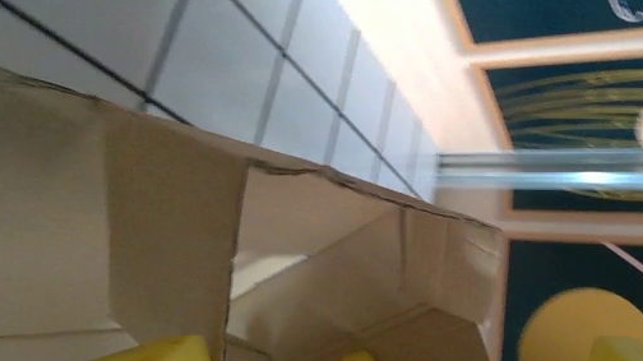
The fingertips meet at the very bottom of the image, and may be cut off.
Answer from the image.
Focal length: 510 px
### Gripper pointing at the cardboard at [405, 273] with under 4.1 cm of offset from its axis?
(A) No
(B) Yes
A

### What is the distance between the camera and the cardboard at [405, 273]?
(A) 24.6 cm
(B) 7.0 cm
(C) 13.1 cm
A

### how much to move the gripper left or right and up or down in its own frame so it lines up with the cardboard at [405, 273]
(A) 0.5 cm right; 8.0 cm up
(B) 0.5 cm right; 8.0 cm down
B

